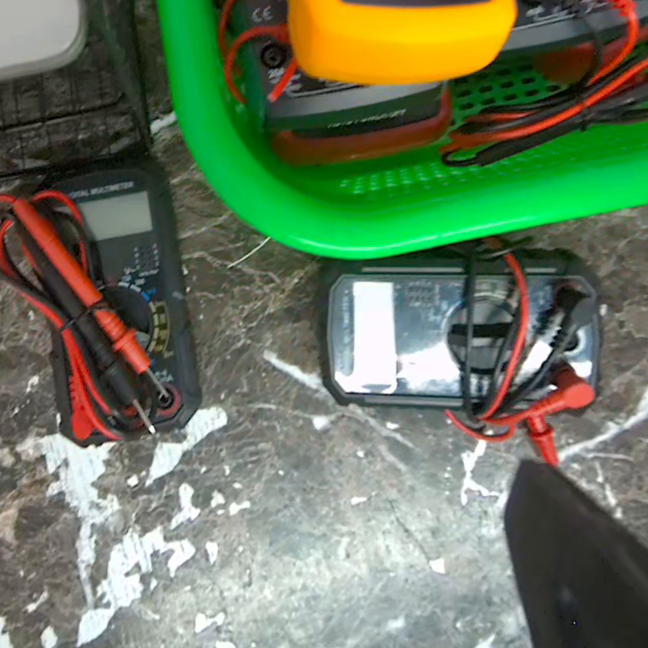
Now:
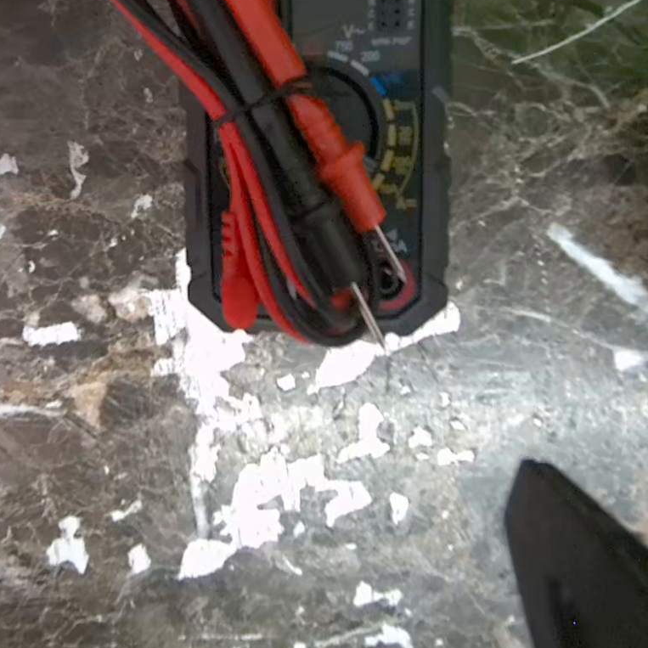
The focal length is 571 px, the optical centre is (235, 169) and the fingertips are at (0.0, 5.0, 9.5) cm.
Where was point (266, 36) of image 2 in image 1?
[79, 284]
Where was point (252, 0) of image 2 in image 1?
[71, 268]
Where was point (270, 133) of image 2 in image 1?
[86, 331]
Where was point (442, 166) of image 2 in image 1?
[184, 332]
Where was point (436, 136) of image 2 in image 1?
[180, 316]
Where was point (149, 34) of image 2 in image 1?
[21, 292]
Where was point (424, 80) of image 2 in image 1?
[167, 290]
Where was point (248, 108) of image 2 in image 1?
[74, 320]
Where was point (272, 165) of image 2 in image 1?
[88, 348]
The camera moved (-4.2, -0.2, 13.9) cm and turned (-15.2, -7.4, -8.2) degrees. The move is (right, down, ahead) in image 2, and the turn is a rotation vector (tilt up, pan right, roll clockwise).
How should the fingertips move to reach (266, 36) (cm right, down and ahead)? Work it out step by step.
Same point in image 1: (79, 284)
Lens distortion: small
With the camera's turn undone = (79, 284) rotated by (15.2, 7.4, 8.2) degrees = (154, 113)
Shift in x = 154 − 266 = -112 px
Pixels from centre = 154 − 235 = -81 px
Depth = (focal length × move right − pixels from centre × move ahead) / shift = (571 × (-4.2) − (-81) × 13.9) / (-112) = (-2398.2 − (-1125.9)) / (-112) = -1272.3 / (-112) = 11.4 cm
Right of the camera = (x − centre x) × depth / focal length = (266 − 235) × 11.4 / 571 = 0.6 cm
Down from the camera = (y − centre y) × depth / focal length = (36 − 169) × 11.4 / 571 = -2.7 cm
From the fingertips = (right, down, depth) − fingertips = (0.6, -2.7, 11.4) − (0.0, 5.0, 9.5) = (0.6, -7.7, 1.9) cm
Would the fingertips close on that exact spot? no
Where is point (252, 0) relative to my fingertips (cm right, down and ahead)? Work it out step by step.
Same point in image 1: (71, 268)
Lens distortion: small
With the camera's turn undone = (71, 268) rotated by (15.2, 7.4, 8.2) degrees = (148, 97)
Shift in x = 148 − 252 = -104 px
Pixels from centre = 148 − 235 = -87 px
Depth = (focal length × move right − pixels from centre × move ahead) / shift = (571 × (-4.2) − (-87) × 13.9) / (-104) = (-2398.2 − (-1209.3)) / (-104) = -1188.9 / (-104) = 11.4 cm
Right of the camera ≈ 0.3 cm
Down from the camera ≈ -3.2 cm
From the fingertips = (right, down, depth) − fingertips = (0.3, -3.2, 11.4) − (0.0, 5.0, 9.5) = (0.3, -8.2, 1.9) cm
Would the fingertips close on that exact spot? no
